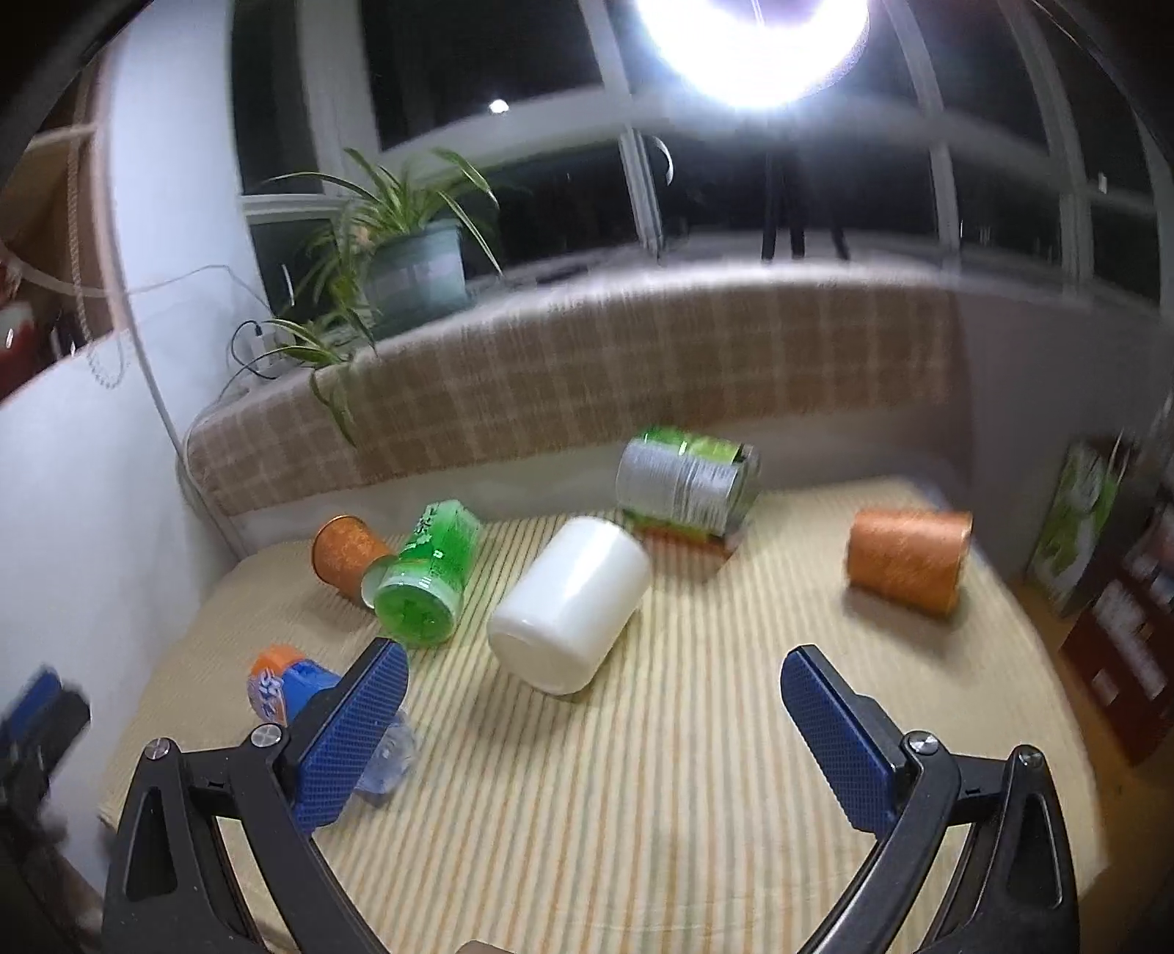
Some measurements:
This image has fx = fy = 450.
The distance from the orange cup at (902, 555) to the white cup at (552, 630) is 219 mm.
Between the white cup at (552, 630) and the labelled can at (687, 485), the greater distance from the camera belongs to the labelled can.
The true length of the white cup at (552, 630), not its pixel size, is 112 mm.
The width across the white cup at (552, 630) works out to 66 mm.
